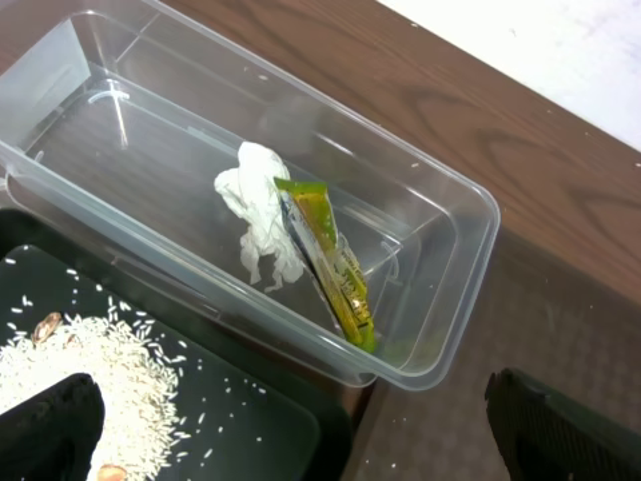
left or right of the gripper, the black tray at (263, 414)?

left

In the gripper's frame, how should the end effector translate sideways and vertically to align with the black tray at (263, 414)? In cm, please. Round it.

2 to the left, 16 down

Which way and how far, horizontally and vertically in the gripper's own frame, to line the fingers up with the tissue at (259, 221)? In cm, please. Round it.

2 to the left, 5 down

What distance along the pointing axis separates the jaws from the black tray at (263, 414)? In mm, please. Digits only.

142

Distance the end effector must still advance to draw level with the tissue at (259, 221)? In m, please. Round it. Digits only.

0.21

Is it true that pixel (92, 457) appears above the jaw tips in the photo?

no

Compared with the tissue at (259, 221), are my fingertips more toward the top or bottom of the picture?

bottom

